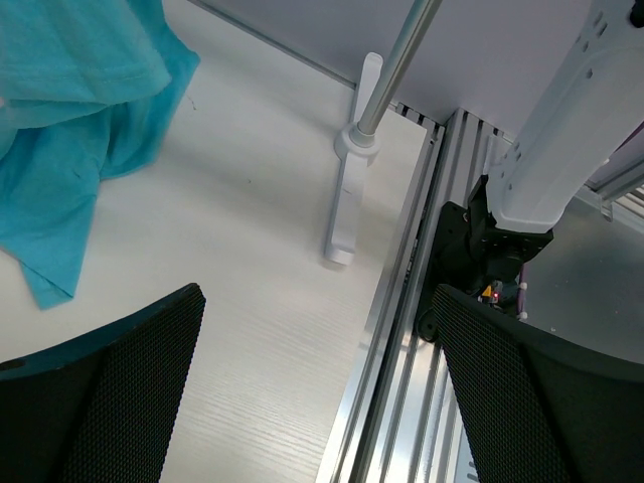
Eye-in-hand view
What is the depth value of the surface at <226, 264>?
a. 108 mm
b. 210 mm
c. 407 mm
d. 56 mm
c. 407 mm
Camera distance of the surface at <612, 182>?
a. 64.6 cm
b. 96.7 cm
a. 64.6 cm
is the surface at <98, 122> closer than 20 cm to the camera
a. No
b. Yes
a. No
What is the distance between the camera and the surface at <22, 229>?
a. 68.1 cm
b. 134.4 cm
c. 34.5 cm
c. 34.5 cm
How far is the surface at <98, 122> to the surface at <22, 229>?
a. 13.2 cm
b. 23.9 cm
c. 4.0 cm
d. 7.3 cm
a. 13.2 cm
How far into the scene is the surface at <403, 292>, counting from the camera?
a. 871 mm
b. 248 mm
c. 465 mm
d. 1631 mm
c. 465 mm
